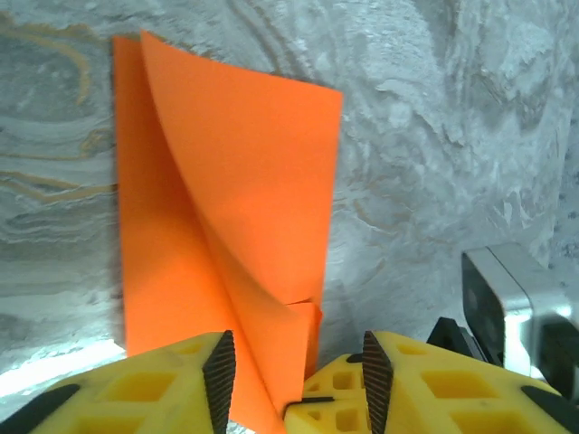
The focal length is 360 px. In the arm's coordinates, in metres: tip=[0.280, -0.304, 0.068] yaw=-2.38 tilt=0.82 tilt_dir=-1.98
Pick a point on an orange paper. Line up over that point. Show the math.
Orange paper: pixel (228, 148)
Spot straight below the gripper: (197, 295)
Offset right in the image ≈ 0.014 m
Offset up in the image ≈ 0.053 m
Image right, in the arm's axes = (cos(yaw), sin(yaw)) = (cos(-2.38), sin(-2.38)) = (-0.724, -0.690)
Image up, in the arm's axes = (-sin(yaw), cos(yaw)) = (0.690, -0.724)
Move = offset right · image right + offset up · image up = 0.014 · (-0.724, -0.690) + 0.053 · (0.690, -0.724) = (0.026, -0.048) m
Goal = tip + move = (0.280, -0.304) + (0.026, -0.048) = (0.306, -0.352) m
Length of the move = √(0.026² + (-0.048)²) = 0.055 m
Lined up already (within 0.02 m)? 0.055 ≥ 0.02, so no
